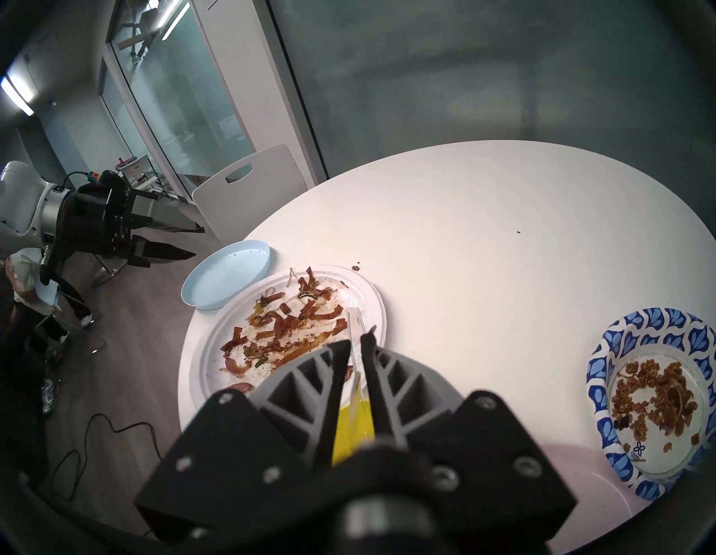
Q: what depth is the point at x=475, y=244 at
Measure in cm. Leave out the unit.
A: 39.5
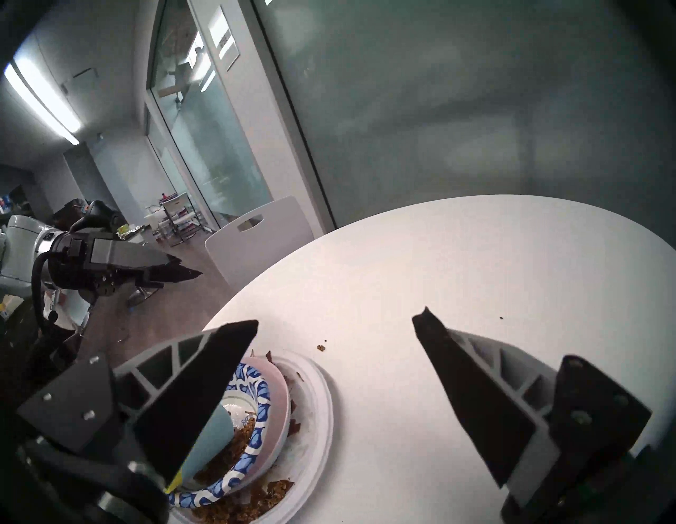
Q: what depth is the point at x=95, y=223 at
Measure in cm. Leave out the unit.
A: 27.7
